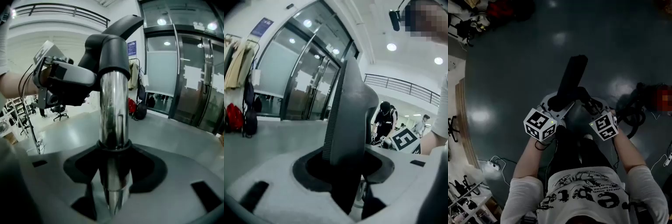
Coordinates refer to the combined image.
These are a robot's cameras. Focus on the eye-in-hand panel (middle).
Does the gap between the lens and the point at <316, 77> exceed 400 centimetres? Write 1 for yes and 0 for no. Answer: 0
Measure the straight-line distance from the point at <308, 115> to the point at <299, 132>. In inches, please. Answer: 37.7
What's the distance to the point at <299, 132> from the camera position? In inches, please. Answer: 63.5
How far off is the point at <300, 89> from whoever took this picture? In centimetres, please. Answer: 193.5
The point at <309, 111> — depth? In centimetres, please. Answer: 245.2
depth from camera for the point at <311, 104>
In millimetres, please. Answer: 2414
